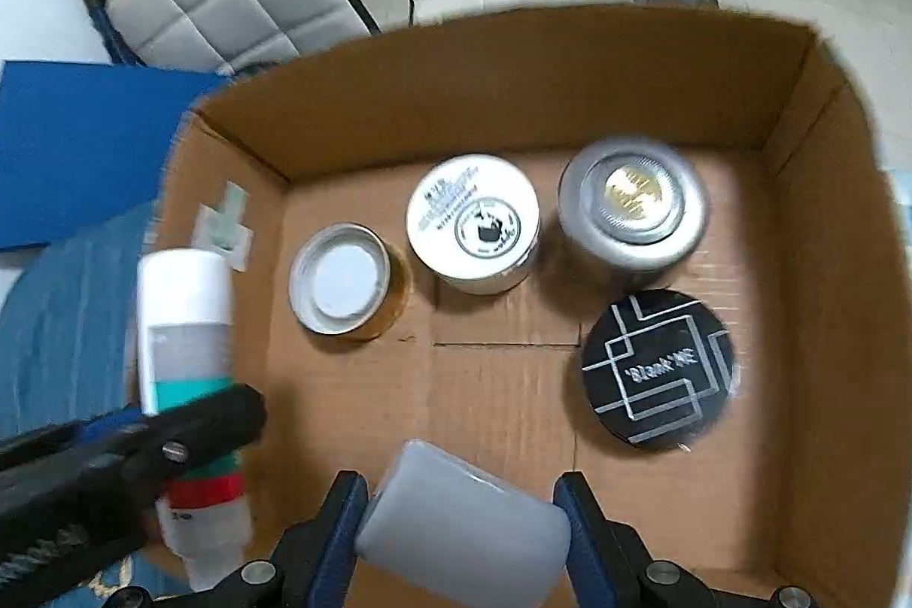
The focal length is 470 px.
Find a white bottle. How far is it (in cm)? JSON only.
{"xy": [183, 290], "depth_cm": 12.5}
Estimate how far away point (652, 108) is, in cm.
19.5
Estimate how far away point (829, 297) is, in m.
0.155
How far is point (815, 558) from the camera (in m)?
0.150
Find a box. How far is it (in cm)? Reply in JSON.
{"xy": [798, 486], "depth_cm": 17.9}
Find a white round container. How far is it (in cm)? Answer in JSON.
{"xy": [472, 214], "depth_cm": 21.7}
